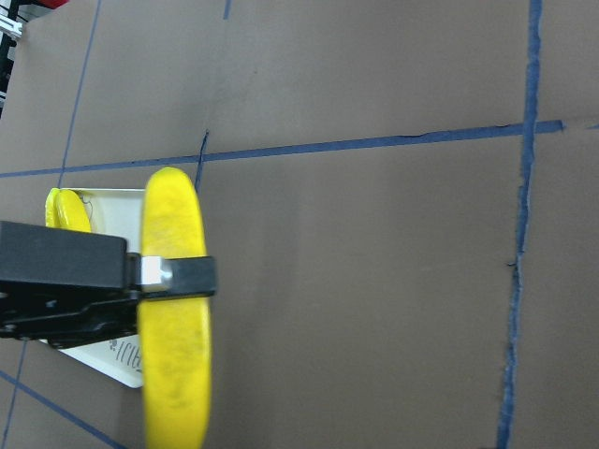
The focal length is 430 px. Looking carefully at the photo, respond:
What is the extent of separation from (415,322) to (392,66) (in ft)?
0.829

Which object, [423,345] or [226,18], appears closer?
[423,345]

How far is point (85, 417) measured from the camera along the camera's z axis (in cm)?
63.5

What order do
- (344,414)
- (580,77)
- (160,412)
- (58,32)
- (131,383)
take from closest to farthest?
(160,412) < (580,77) < (344,414) < (131,383) < (58,32)

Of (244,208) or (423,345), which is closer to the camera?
(423,345)

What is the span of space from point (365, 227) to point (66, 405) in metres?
0.565

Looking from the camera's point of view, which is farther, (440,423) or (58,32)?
(58,32)

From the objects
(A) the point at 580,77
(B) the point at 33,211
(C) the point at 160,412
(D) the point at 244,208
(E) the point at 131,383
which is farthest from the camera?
(B) the point at 33,211

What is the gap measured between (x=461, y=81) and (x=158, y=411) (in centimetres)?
36.2

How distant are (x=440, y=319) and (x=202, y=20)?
21.59 inches

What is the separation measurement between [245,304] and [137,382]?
0.207 meters

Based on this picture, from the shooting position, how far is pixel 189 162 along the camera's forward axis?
1.984 feet

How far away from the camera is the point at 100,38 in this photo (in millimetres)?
840

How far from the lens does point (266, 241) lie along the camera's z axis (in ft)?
1.623

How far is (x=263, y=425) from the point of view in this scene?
0.452m

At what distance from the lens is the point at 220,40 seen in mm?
614

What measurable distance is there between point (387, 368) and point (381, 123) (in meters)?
0.234

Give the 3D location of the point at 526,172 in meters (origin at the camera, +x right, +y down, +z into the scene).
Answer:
(0.181, -0.041, 0.347)

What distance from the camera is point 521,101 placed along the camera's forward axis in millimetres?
359

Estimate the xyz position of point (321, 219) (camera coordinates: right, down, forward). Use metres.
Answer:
(0.022, -0.004, 0.456)

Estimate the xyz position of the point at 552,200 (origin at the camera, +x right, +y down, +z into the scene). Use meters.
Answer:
(0.194, -0.017, 0.332)

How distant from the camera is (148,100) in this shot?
2.285 feet

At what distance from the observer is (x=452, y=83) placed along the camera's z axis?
15.64 inches
